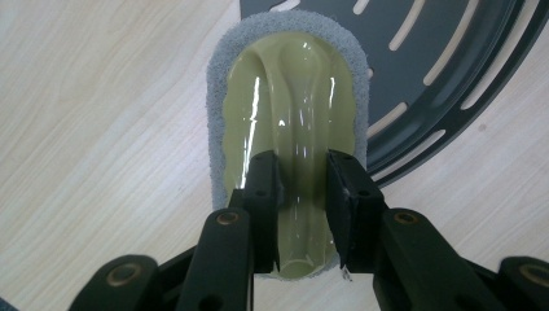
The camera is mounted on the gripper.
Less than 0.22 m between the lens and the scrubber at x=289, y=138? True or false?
True
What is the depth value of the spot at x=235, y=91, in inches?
4.5 in
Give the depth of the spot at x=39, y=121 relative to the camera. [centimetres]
22.8 cm
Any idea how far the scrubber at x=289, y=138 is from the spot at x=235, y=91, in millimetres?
32 mm
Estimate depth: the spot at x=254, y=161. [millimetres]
96 mm
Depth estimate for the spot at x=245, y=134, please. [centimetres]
11.6 cm
